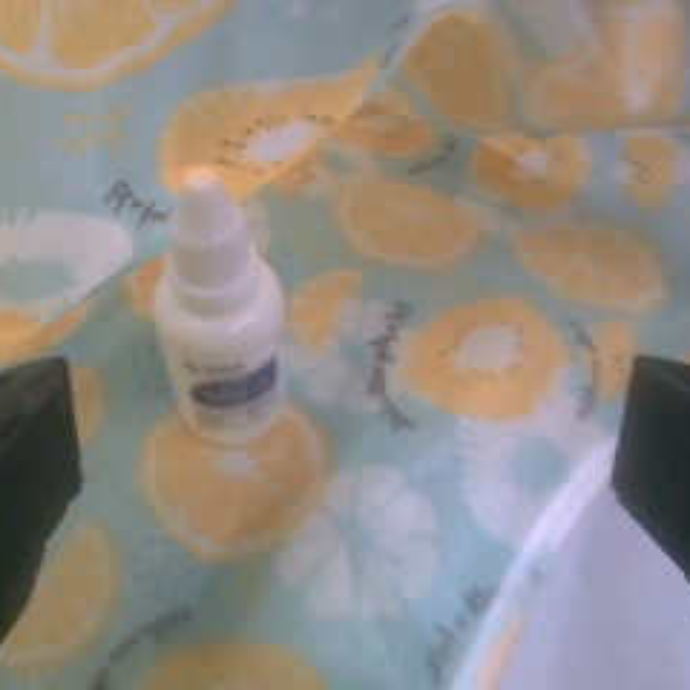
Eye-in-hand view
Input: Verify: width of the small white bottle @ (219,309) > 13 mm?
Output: Yes.
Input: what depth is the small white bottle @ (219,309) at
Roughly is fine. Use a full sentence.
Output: The small white bottle @ (219,309) appears at a camera distance of 14 cm.
